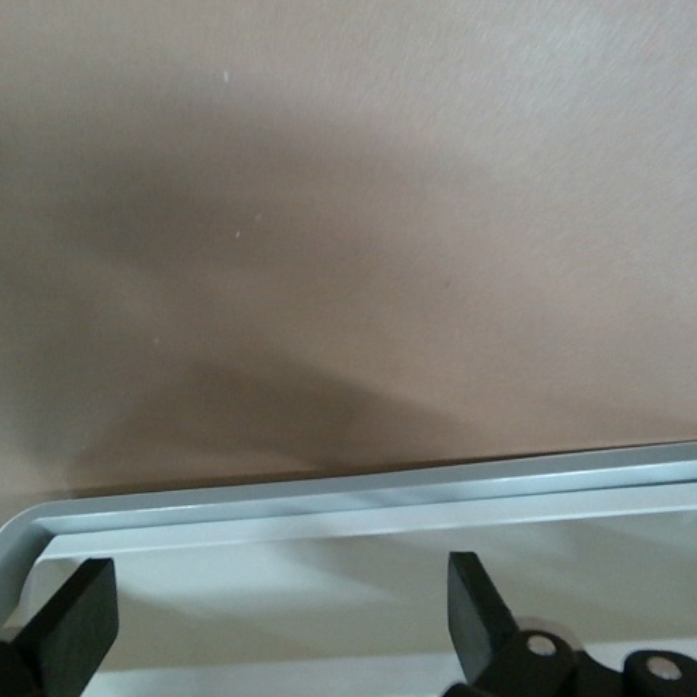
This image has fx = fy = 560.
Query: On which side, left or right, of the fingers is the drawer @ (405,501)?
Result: right
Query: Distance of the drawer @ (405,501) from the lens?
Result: ~19.6 centimetres
